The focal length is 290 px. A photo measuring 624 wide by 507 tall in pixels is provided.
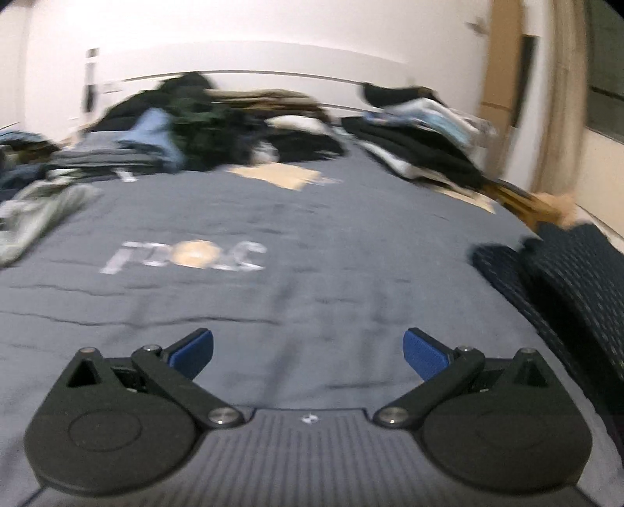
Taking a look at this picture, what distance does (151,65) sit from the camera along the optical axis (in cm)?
126.0

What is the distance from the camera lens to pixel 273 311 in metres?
0.268

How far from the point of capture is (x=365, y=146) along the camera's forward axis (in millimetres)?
1041

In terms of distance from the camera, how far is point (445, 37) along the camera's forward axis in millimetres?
1293

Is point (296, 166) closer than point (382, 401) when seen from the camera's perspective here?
No

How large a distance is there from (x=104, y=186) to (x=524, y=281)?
31.39 inches

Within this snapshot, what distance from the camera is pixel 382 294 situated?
0.316 metres

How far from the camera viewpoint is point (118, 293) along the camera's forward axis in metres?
0.258

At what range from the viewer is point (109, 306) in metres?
0.239

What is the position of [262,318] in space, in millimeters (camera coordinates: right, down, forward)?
(-42, 54, 257)

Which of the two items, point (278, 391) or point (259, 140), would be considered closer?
point (278, 391)

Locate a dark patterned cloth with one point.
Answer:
[566,269]

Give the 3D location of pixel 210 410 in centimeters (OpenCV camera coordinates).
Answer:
(-2.2, 3.4, 5.6)

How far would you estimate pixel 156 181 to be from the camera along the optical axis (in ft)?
1.858

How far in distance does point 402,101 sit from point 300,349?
897 millimetres

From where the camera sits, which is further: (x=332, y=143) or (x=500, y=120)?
(x=500, y=120)

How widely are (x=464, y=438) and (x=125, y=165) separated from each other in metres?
0.759

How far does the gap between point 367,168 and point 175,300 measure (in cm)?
72.1
